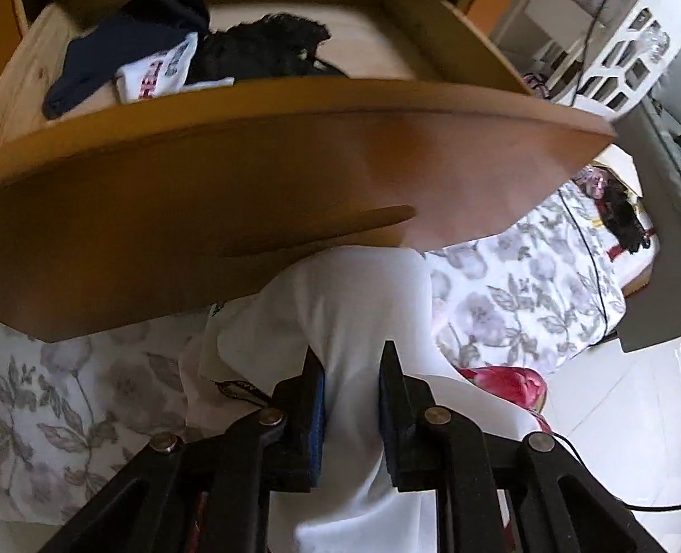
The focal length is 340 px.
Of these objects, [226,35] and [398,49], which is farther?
[398,49]

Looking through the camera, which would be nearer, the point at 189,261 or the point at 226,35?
the point at 189,261

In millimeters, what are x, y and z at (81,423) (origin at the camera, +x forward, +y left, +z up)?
(236, 248, -144)

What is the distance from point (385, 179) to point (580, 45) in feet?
2.44

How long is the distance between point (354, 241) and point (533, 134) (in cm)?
10.9

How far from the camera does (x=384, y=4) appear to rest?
0.31m

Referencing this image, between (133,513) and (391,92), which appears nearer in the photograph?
(133,513)

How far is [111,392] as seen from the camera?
0.26m

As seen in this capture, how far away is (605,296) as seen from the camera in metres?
0.47

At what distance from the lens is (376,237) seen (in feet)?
0.62

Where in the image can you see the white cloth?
(349,316)

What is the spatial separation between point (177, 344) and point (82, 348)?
0.10 meters

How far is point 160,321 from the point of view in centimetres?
29.5

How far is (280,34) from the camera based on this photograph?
0.21 meters

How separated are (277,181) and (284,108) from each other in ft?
0.10

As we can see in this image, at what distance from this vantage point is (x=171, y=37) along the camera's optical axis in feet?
0.60

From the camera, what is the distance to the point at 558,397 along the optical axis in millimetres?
862

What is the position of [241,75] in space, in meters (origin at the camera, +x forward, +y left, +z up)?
(0.188, 0.065, 0.129)
